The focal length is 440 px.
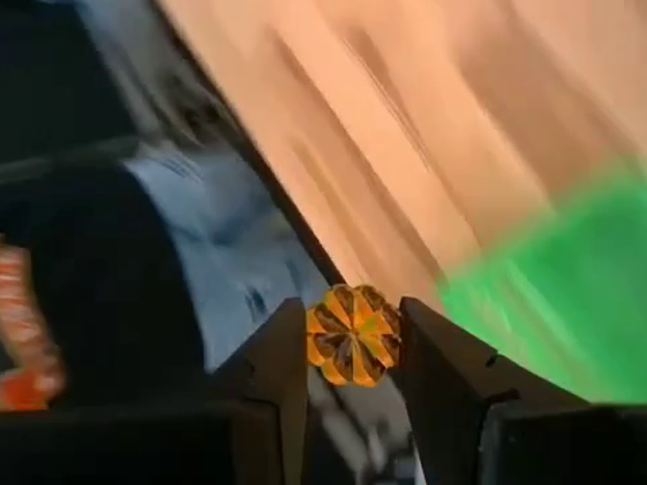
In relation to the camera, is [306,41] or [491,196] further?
[306,41]

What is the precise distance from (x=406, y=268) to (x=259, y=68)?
0.193 metres

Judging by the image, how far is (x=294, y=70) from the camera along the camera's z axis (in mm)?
319

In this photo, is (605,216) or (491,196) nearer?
(605,216)

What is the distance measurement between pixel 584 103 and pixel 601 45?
2.5cm

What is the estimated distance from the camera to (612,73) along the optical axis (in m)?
0.190

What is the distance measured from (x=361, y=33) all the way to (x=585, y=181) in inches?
6.08

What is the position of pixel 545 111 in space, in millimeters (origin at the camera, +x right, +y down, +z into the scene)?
(109, -65, 214)

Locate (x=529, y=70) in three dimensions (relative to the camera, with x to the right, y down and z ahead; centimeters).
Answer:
(10.0, -8.4, 21.2)

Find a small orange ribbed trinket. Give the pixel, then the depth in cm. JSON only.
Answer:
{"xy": [352, 334], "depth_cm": 9.9}

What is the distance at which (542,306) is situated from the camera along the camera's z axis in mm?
248

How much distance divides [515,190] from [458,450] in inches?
7.81

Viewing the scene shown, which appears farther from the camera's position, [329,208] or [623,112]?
[329,208]

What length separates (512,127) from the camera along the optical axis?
0.744ft

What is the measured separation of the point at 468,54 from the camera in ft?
0.751

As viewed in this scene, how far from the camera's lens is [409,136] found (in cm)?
27.2

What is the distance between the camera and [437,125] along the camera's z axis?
0.257 m

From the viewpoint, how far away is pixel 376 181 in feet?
0.984
